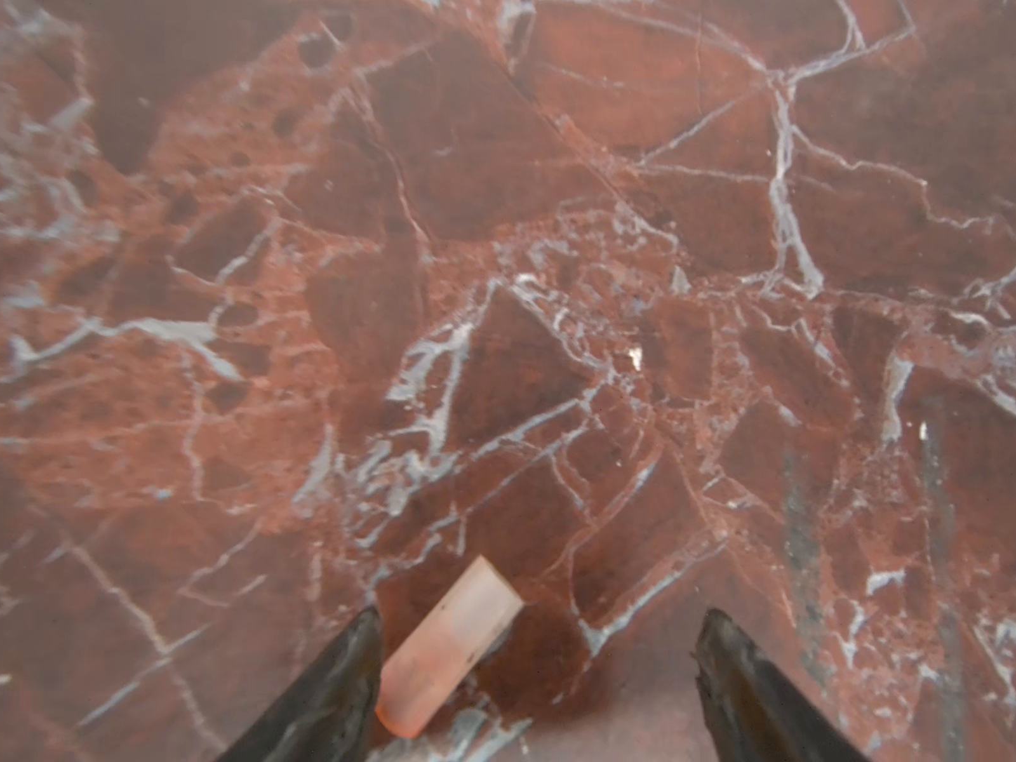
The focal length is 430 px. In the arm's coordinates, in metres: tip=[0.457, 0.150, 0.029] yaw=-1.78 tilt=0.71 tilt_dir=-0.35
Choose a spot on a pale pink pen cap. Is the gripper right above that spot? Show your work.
Pale pink pen cap: at (477, 607)
Going straight down, the gripper lands at: (522, 607)
Error right in the image ≈ -0.012 m
Error up in the image ≈ 0.002 m
Image right, in the arm's axes = (cos(yaw), sin(yaw)) = (cos(-1.78), sin(-1.78)) = (-0.208, -0.978)
Image up, in the arm's axes = (-sin(yaw), cos(yaw)) = (0.978, -0.208)
Move = error right × image right + error up × image up = -0.012 × (-0.208, -0.978) + 0.002 × (0.978, -0.208) = (0.004, 0.011) m
New position = tip + move = (0.457, 0.150) + (0.004, 0.011) = (0.461, 0.161) m
Distance to move = √(0.004² + 0.011²) = 0.012 m
Lined up (within 0.02 m)? 0.012 < 0.02, so yes
